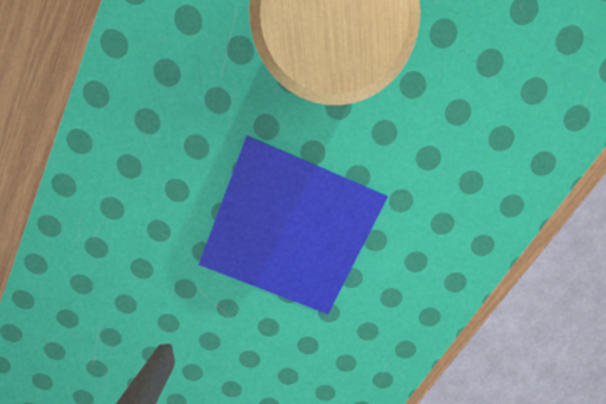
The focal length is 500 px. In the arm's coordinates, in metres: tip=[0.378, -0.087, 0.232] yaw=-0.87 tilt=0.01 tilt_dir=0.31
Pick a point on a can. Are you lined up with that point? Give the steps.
Can: pixel (335, 23)
Spot straight below the gripper: (360, 127)
Error right in the image ≈ -0.013 m
Error up in the image ≈ 0.058 m
Image right, in the arm's axes = (cos(yaw), sin(yaw)) = (cos(-0.87), sin(-0.87)) = (0.645, -0.764)
Image up, in the arm's axes = (-sin(yaw), cos(yaw)) = (0.764, 0.645)
Move = error right * image right + error up * image up = -0.013 * (0.645, -0.764) + 0.058 * (0.764, 0.645) = (0.036, 0.047) m
Goal = tip + move = (0.378, -0.087) + (0.036, 0.047) = (0.414, -0.040) m
Distance to move = sqrt(0.036^2 + 0.047^2) = 0.059 m
Lined up (within 0.02 m)? 0.059 >= 0.02, so no
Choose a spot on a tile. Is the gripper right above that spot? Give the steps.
Tile: pixel (289, 226)
Spot straight below the gripper: (360, 127)
Error right in the image ≈ -0.045 m
Error up in the image ≈ -0.063 m
Image right, in the arm's axes = (cos(yaw), sin(yaw)) = (cos(-0.87), sin(-0.87)) = (0.645, -0.764)
Image up, in the arm's axes = (-sin(yaw), cos(yaw)) = (0.764, 0.645)
Move = error right * image right + error up * image up = -0.045 * (0.645, -0.764) + (-0.063) * (0.764, 0.645) = (-0.077, -0.006) m
Goal = tip + move = (0.378, -0.087) + (-0.077, -0.006) = (0.301, -0.093) m
Distance to move = sqrt((-0.077)^2 + (-0.006)^2) = 0.077 m
Lined up (within 0.02 m)? 0.077 >= 0.02, so no
